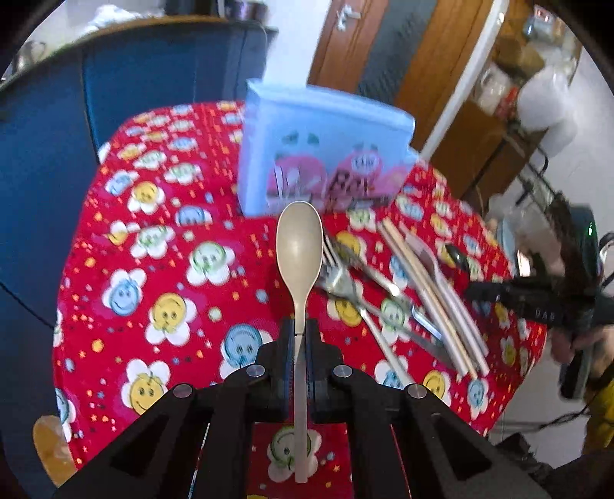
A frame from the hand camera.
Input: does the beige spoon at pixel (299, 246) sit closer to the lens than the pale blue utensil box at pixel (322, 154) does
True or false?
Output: True
